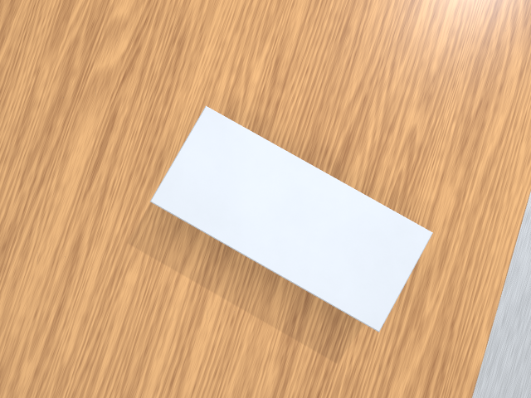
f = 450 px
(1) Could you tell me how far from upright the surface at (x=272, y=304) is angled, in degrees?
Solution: 90 degrees
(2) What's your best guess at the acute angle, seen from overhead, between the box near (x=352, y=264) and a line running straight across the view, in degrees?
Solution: 30 degrees
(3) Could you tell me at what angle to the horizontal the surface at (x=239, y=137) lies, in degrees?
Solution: 0 degrees
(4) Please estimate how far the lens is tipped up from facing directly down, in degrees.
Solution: 4 degrees
